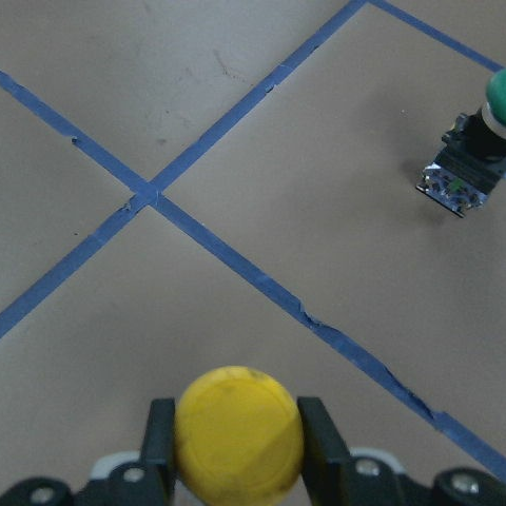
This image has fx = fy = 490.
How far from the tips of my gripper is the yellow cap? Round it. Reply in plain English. The yellow cap lies roughly 1 in from the fingertips.
